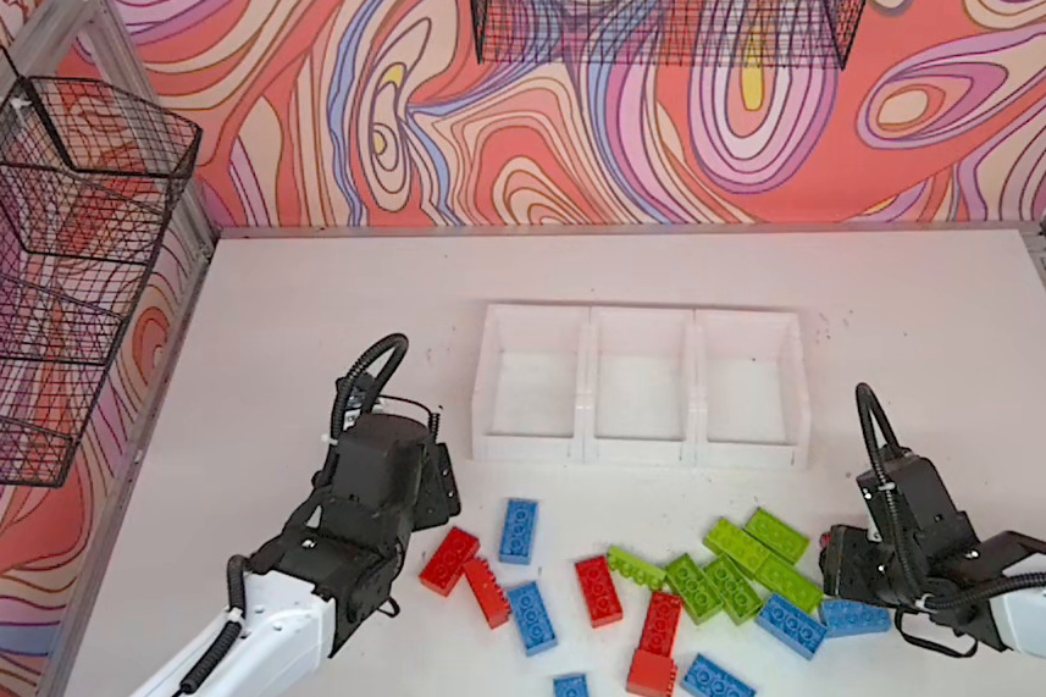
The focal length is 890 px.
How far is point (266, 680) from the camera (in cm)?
53.2
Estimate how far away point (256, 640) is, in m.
0.534
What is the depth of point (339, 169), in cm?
120.6
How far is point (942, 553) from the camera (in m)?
0.706
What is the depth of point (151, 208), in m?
0.810
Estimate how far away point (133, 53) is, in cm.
104.5
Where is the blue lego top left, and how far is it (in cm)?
(520, 521), 94.3 cm
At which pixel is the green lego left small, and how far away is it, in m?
(649, 577), 0.896 m
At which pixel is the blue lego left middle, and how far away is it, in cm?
(537, 630), 86.1 cm
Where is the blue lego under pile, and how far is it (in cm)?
(793, 628), 86.8 cm
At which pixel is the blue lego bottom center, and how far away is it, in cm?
(706, 679), 83.5 cm
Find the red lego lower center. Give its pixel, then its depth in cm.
(656, 659), 84.2 cm
